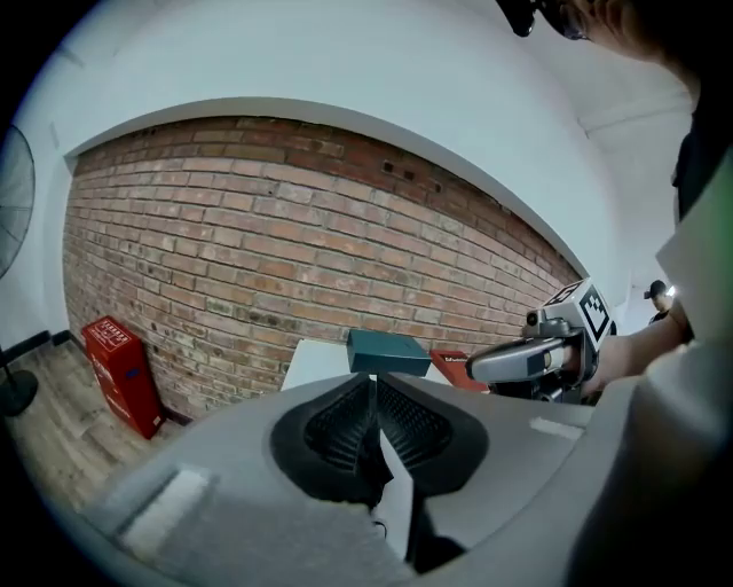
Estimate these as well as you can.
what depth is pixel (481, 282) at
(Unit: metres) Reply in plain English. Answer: Pixel (481, 282) sits 0.657 m from the camera.
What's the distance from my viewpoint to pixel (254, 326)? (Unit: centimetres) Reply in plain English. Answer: Along the camera's viewing axis, pixel (254, 326) is 51.8 cm out.
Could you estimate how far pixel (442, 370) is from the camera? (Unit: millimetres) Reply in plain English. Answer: Relative to the camera, pixel (442, 370) sits at a depth of 538 mm.
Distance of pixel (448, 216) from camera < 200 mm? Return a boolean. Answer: false
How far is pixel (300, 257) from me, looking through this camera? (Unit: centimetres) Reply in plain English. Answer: From the lens, pixel (300, 257) is about 50.8 cm away.
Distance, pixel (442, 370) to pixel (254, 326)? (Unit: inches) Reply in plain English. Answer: The distance separating pixel (442, 370) and pixel (254, 326) is roughly 26.0 in.
